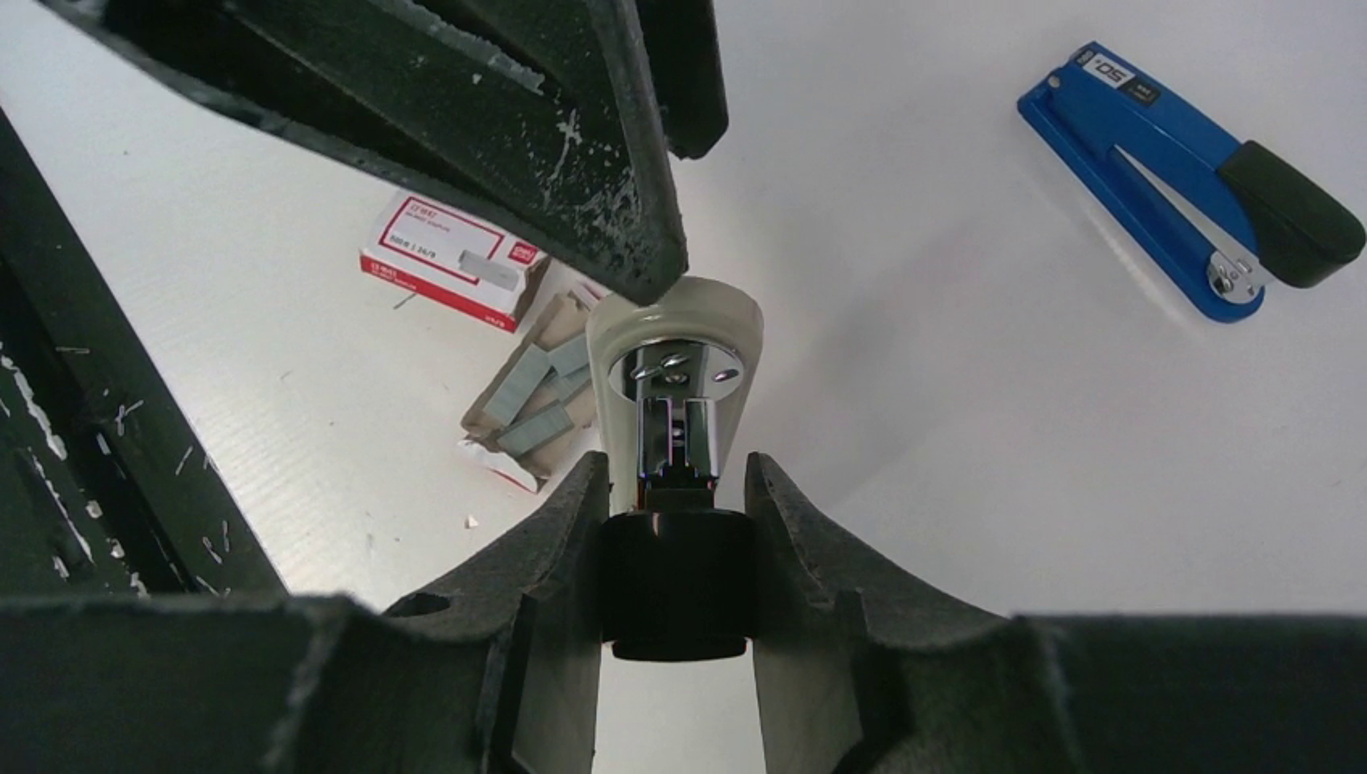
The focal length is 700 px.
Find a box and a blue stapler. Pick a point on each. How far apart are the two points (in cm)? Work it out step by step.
Box: pixel (439, 250), depth ≈ 27.8 cm
Blue stapler: pixel (1151, 153), depth ≈ 30.9 cm
Difference in the image plane ≈ 31.3 cm
Depth difference = 30.9 - 27.8 = 3.1 cm
Total distance = √(difference in the image plane² + depth difference²) = √(31.3² + 3.1²) = 31.5 cm
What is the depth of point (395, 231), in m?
0.277
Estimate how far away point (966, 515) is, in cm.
30.0
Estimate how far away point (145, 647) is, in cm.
3.3
